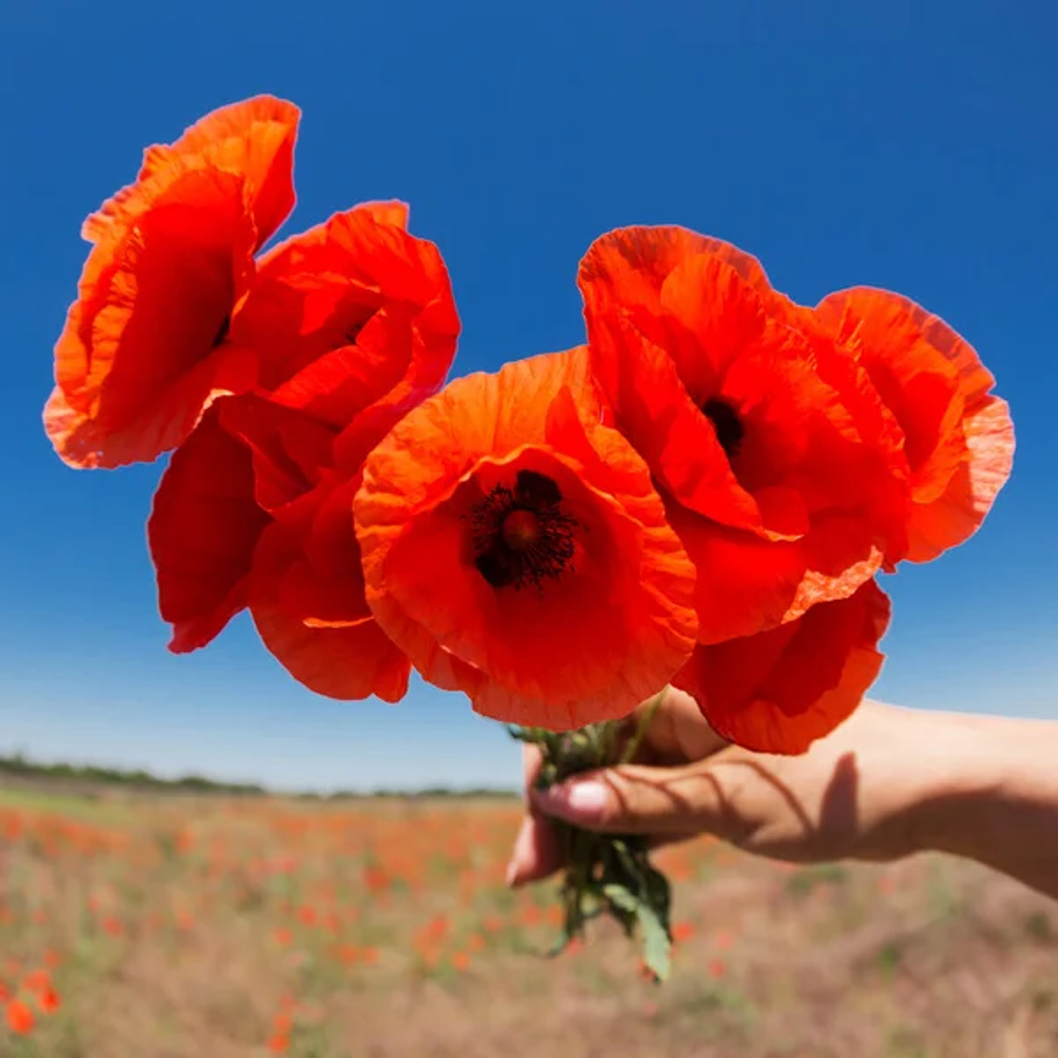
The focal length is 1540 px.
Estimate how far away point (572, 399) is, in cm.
34.5
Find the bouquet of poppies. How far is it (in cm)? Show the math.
Location: (517, 464)
Endpoints: (59, 344), (933, 556)
Apparent span = √((933 − 59)² + (556 − 344)²) = 899 px
Actual span ≈ 22.0 cm
Depth = focal length × actual span / apparent span = 1540 × 22.0 / 899 = 37.7 cm
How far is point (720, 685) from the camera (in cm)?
39.4
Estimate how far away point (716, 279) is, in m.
0.362
